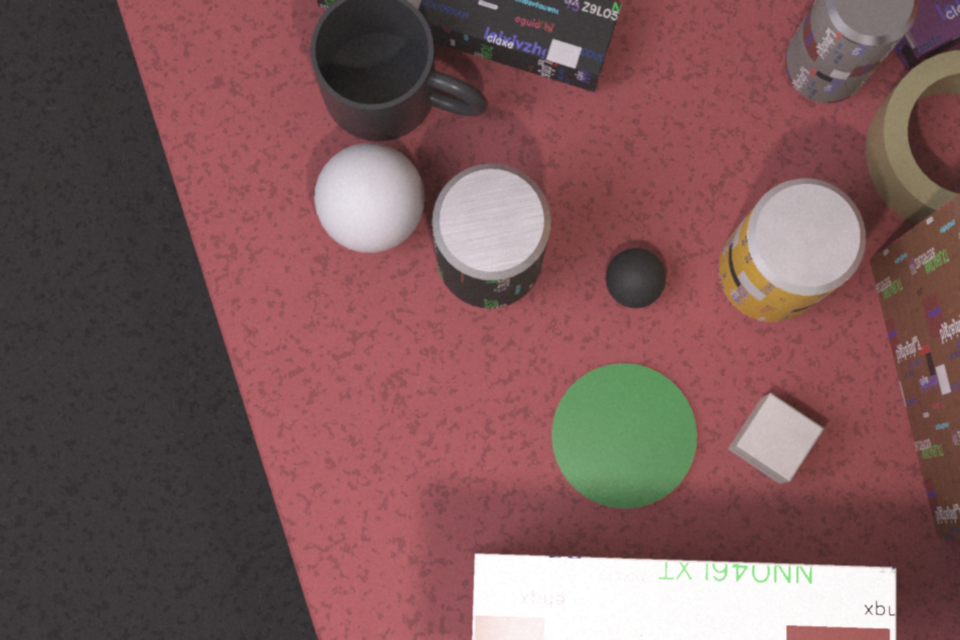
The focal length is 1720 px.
How far back from the lens is the ball at (x=369, y=197) (centimeters)? -> Around 101.4 cm
From where this photo was taken, how far away is point (x=535, y=287) (centimeters)? -> Around 107.5 cm
depth of point (x=871, y=157)
(Unit: centimeters) -> Around 107.3 cm
What's the camera depth reading for point (x=482, y=203) (centimeters)? -> Around 95.7 cm
